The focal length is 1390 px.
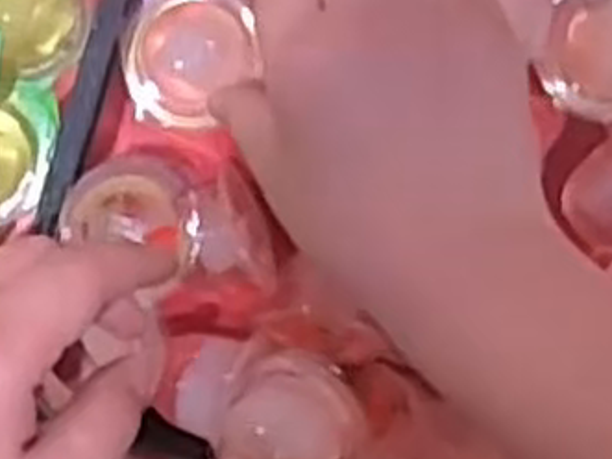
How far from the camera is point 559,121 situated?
621 mm

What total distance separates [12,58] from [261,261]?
129 millimetres

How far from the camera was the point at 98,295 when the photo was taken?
0.396 metres

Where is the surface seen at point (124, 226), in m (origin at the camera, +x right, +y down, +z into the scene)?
(-0.070, -0.001, 0.535)

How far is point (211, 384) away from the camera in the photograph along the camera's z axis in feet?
1.844

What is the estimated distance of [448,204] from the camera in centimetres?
41.5

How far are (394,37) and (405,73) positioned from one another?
1.3 cm

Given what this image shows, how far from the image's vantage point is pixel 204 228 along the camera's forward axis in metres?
0.554

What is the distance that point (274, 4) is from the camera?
460 millimetres

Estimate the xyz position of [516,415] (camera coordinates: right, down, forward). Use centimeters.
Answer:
(6.0, 5.3, 40.2)

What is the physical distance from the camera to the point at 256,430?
526 mm

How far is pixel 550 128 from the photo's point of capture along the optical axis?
619 millimetres

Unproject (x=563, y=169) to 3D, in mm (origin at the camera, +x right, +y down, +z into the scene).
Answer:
(111, -26, 616)

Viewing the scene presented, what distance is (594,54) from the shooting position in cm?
58.2
